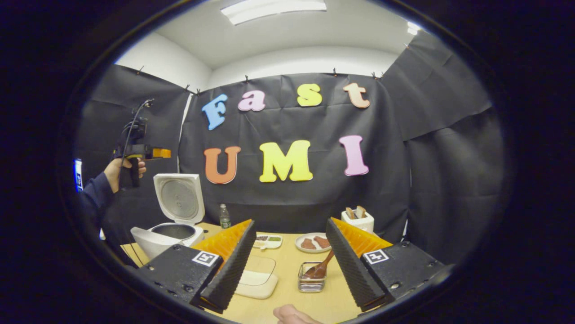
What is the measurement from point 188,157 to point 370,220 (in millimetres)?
1373

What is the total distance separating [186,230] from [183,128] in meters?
1.122

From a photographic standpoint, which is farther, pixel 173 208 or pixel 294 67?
pixel 294 67

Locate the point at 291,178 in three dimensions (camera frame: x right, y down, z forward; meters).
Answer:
(0.018, 0.112, 0.974)

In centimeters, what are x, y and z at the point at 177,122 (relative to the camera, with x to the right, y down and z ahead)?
(-109.9, -46.7, 103.7)

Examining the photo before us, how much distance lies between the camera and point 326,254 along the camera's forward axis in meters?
0.499

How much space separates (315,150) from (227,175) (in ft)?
2.245

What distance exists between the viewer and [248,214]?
0.956 metres

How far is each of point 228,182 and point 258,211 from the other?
0.331m

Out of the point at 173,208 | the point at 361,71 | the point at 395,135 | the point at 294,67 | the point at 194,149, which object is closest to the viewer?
the point at 173,208

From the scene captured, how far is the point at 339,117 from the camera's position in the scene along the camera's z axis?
1.000 meters

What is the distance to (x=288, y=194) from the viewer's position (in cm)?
95.5

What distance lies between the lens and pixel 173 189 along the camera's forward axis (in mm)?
462

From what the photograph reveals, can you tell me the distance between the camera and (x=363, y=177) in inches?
34.82

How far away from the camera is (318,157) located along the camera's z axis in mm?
967

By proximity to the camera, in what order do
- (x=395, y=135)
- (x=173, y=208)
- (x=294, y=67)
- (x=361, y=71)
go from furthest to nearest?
1. (x=294, y=67)
2. (x=361, y=71)
3. (x=395, y=135)
4. (x=173, y=208)

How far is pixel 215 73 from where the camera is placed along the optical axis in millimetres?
1662

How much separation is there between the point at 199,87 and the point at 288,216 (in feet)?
7.796

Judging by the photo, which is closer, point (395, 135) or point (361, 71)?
point (395, 135)

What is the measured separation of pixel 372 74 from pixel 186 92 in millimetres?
2063

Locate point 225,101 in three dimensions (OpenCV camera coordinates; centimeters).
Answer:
(-58.2, -65.5, 111.9)

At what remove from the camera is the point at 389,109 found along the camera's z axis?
941 mm

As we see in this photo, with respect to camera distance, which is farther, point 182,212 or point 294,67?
point 294,67
